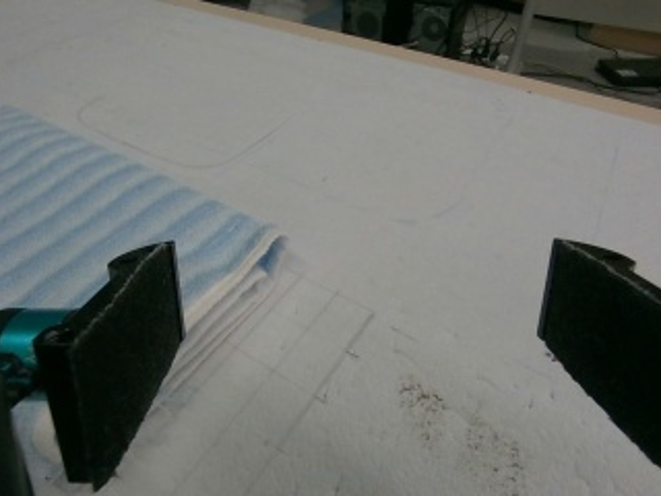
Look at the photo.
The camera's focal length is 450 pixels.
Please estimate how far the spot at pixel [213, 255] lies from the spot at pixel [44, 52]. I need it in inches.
approx 13.4 in
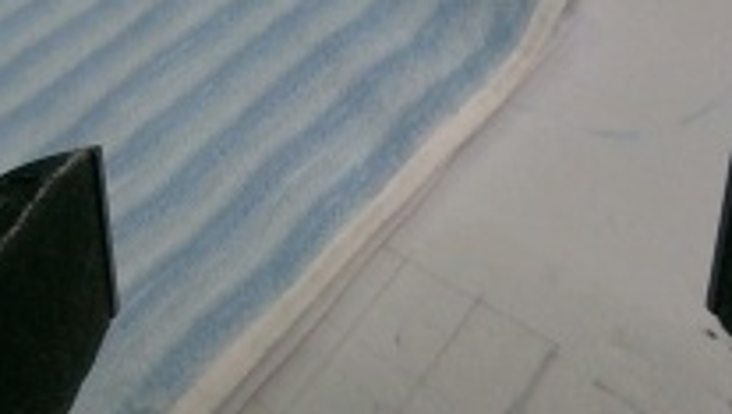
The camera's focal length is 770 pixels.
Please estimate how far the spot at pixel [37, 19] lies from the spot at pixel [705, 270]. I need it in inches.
approx 8.4 in
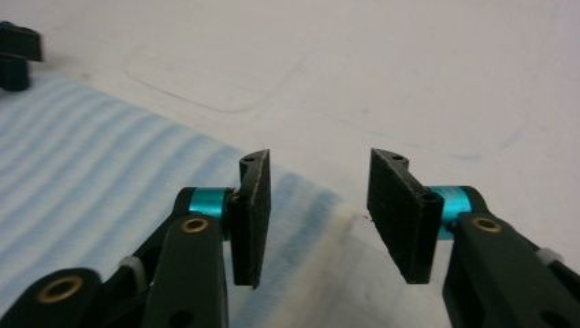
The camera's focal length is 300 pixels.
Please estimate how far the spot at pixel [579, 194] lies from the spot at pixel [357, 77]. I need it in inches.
approx 4.8 in
